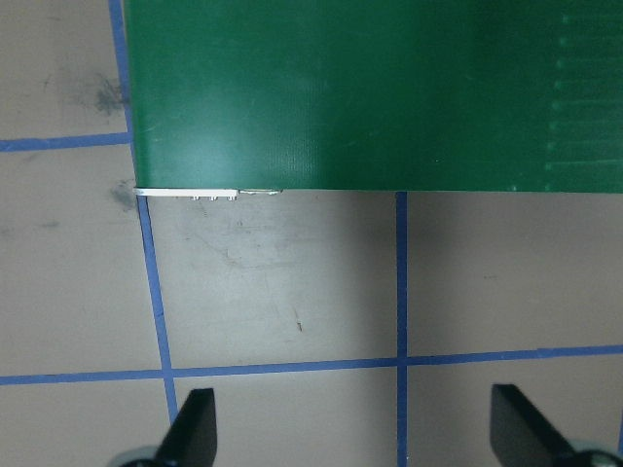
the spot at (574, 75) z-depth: 13.3 inches.
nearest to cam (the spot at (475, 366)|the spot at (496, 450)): The spot at (496, 450).
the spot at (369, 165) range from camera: 13.6 inches.
